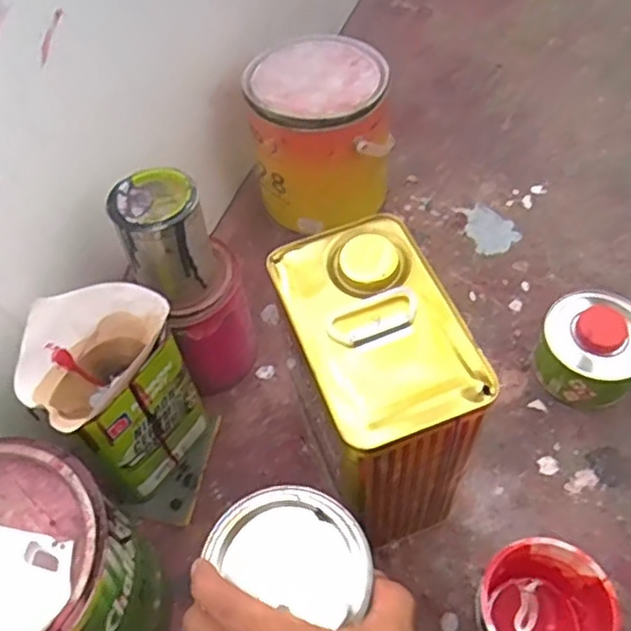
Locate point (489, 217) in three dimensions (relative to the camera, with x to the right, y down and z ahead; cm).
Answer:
(21.3, -11.9, 82.1)

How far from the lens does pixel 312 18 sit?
1.11 meters

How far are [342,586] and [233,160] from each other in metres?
0.55

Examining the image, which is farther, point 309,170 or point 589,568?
point 309,170

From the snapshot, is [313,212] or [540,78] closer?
[313,212]

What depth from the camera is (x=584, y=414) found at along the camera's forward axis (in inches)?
26.30

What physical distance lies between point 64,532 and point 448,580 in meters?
0.33

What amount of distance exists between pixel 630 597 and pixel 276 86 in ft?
2.00

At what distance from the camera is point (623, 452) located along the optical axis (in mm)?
648

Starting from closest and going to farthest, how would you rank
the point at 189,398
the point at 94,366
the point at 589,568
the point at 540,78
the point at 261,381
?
the point at 589,568 → the point at 94,366 → the point at 189,398 → the point at 261,381 → the point at 540,78

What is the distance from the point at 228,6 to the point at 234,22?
1.08 inches

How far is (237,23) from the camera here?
3.657 feet

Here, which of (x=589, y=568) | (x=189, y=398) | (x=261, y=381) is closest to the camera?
(x=589, y=568)

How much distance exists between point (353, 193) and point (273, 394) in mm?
249

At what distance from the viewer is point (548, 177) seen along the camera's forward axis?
857 mm

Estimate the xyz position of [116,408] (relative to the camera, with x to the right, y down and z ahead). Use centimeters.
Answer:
(-15.5, 7.3, 52.5)

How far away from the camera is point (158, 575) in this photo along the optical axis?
1.851 feet

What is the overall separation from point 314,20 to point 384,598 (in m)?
0.96

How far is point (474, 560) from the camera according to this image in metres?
0.60

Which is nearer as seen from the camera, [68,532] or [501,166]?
[68,532]

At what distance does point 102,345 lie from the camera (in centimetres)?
55.9

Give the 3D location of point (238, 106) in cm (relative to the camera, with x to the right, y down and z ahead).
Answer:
(-9.1, -24.5, 79.3)

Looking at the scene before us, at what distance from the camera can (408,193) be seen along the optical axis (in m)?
0.86
